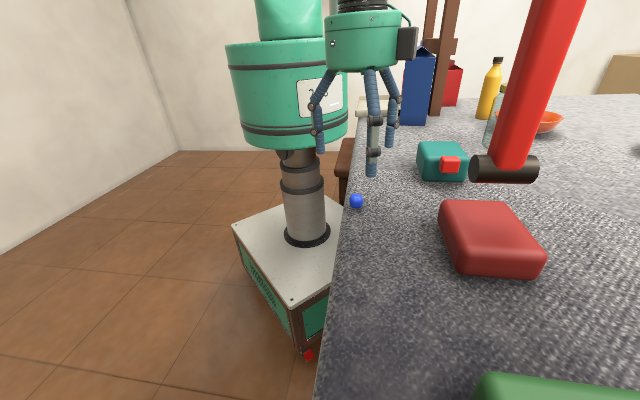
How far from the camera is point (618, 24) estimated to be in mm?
1863

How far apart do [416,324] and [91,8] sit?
307.4 cm

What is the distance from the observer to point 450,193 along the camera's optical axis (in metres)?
0.525

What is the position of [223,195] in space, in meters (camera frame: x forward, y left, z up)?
(2.056, 0.767, 0.036)

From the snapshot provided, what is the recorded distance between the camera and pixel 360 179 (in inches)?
23.65

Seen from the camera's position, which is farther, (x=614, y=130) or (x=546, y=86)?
(x=614, y=130)

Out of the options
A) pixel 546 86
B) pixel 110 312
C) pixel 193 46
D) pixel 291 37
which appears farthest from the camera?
pixel 193 46

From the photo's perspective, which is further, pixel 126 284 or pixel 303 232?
pixel 126 284

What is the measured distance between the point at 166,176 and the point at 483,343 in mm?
2725

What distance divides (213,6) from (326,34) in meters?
2.554

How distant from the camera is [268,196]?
2.000m

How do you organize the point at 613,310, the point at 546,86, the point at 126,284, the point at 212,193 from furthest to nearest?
the point at 212,193 > the point at 126,284 > the point at 613,310 > the point at 546,86

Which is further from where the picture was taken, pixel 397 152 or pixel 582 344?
pixel 397 152

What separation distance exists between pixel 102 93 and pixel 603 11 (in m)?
3.867

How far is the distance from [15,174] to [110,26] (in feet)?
4.703

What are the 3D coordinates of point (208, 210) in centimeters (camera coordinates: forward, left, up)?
(187.8, 81.0, -7.6)

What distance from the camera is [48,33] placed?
1.776 m

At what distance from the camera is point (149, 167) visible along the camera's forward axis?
8.675 feet

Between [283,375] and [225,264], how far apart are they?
0.675m

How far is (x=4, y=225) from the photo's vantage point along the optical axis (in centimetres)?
159.5

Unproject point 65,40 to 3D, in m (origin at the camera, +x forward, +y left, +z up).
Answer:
(1.876, 1.847, 1.157)

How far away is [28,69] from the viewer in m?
1.679

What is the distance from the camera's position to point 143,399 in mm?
878
